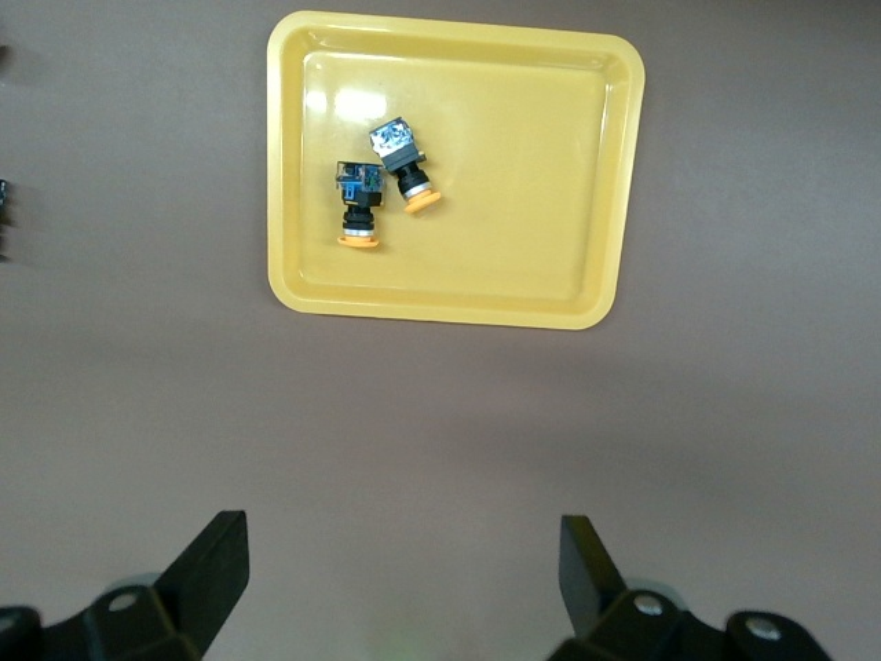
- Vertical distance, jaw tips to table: 15.2 in
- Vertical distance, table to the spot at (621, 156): 0.8 in
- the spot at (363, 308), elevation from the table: 0.7 in
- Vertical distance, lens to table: 21.0 in
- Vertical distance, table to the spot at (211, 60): 0.0 in
